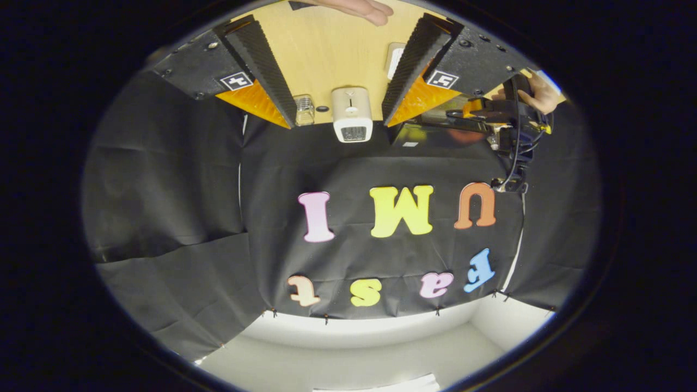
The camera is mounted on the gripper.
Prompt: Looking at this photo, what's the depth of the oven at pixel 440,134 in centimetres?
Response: 51.1 cm

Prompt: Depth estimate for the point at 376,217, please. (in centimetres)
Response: 91.5 cm

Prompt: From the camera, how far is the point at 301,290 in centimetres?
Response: 93.5 cm

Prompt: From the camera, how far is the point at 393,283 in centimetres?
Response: 91.3 cm

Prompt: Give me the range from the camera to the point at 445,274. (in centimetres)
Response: 85.8 cm

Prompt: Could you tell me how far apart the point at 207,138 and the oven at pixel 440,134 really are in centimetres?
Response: 98.9 cm

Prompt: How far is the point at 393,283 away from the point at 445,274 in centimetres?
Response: 34.3 cm

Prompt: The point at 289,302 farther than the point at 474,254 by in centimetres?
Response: 13.0 cm

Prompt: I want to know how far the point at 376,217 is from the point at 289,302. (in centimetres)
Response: 91.6 cm

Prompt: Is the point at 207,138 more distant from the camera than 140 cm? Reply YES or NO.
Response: NO

